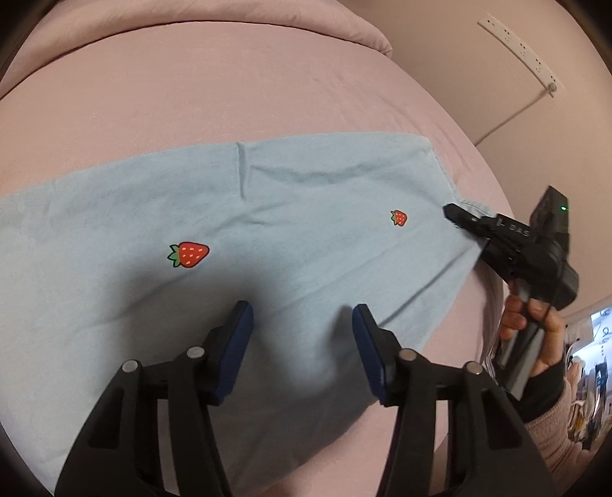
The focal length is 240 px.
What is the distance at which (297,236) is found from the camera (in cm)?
13.2

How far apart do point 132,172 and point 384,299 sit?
0.567 feet

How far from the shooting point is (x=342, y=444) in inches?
3.76

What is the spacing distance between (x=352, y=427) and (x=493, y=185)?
0.532 m

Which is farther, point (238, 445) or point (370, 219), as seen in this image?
point (370, 219)

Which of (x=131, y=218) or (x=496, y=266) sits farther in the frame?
(x=496, y=266)

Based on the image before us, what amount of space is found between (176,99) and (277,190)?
0.126 meters

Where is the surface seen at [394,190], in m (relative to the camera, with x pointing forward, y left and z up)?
(0.186, -0.076, 0.050)

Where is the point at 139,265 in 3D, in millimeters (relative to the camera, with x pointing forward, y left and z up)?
(93, 79, -7)

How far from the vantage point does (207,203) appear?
0.119 metres

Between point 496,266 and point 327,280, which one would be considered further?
point 496,266

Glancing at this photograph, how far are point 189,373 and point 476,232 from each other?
0.268 m

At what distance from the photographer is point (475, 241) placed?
0.204m

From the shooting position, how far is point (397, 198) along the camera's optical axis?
0.183 m

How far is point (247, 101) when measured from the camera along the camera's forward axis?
0.568ft

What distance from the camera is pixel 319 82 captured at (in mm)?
247

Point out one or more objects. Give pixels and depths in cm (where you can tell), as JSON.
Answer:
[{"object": "pink bed sheet", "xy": [267, 88], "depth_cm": 19.5}, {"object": "rolled pink duvet", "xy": [191, 19]}, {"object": "white power strip", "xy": [520, 50]}]

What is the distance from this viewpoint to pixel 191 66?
0.559ft
